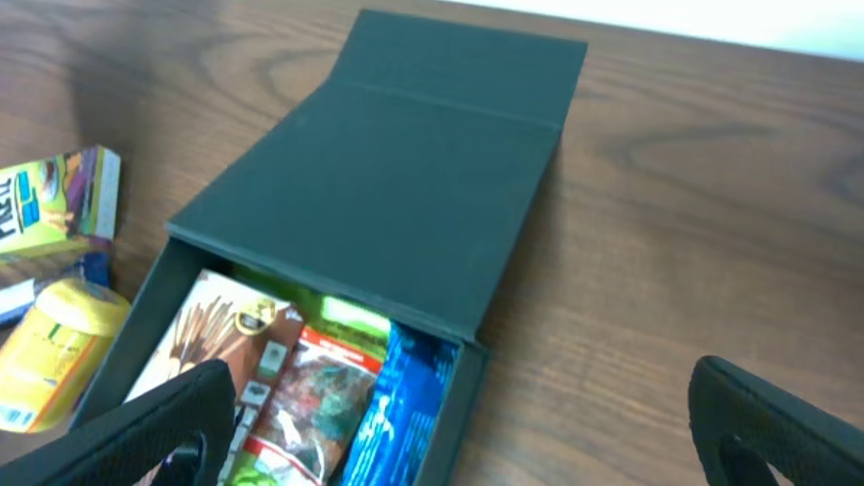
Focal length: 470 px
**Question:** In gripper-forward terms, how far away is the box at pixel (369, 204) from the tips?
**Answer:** Estimated 198 millimetres.

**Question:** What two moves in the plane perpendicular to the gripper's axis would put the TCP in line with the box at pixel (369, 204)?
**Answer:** It's 54 millimetres left and 39 millimetres down.

